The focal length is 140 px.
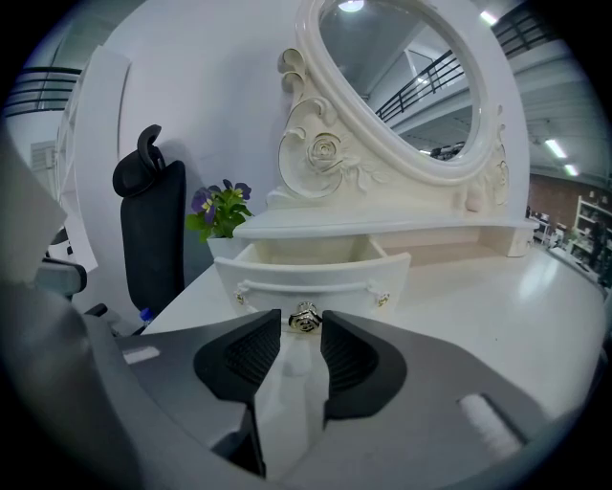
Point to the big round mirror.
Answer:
(402, 67)

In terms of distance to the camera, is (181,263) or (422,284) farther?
(181,263)

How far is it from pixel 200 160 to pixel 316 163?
35.0cm

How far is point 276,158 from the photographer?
0.31 meters

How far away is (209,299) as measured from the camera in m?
0.18

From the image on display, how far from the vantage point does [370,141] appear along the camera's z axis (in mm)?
208

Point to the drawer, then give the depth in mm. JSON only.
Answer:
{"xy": [311, 273], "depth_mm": 105}

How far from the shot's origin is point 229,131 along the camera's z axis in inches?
11.53

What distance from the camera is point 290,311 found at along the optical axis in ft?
0.37

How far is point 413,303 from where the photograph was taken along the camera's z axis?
0.488 ft

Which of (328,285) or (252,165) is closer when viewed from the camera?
(328,285)

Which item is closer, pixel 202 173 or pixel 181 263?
pixel 181 263

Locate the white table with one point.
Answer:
(498,288)

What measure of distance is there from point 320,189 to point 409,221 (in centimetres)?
15.8

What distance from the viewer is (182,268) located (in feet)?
0.91

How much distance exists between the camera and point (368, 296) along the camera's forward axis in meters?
0.11

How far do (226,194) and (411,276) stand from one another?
0.33 meters

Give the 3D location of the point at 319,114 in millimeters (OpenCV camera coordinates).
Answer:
(24, -222, 201)

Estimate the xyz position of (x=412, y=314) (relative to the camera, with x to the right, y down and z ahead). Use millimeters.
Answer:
(124, 84, 135)

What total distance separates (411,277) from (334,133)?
0.27 metres
